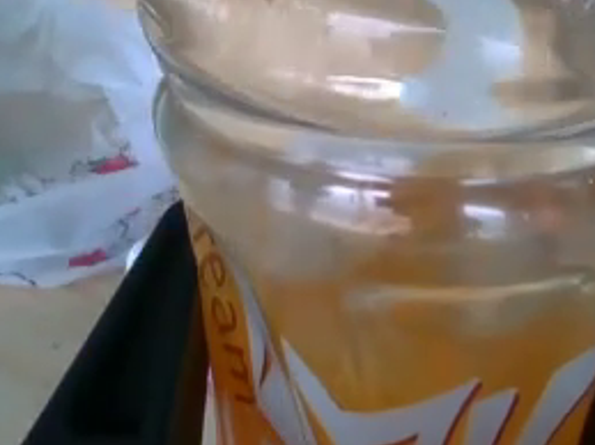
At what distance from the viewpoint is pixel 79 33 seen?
696 millimetres

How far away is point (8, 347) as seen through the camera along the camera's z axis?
1.357 ft

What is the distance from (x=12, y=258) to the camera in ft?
1.467

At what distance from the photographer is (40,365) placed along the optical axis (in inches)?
15.81

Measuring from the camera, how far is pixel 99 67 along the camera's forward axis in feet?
2.235

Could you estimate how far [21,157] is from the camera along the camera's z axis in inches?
24.55
